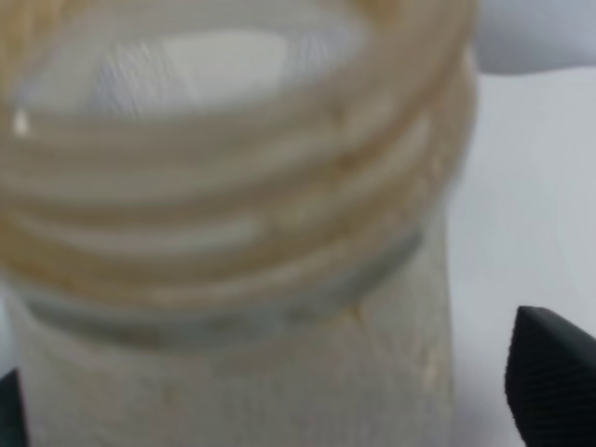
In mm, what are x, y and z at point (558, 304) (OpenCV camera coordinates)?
(85, 26, 188)

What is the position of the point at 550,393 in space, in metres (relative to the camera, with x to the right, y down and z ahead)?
(0.043, 0.029, 0.098)

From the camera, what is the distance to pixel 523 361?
10.7cm

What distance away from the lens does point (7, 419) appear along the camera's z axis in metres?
0.08

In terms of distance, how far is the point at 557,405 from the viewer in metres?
0.10

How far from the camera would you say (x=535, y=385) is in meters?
0.10

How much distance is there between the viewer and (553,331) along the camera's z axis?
0.354 feet

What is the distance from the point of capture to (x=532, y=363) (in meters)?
0.10

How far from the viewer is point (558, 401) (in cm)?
9.6

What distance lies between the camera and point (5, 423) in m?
0.08

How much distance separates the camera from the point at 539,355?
4.02 inches
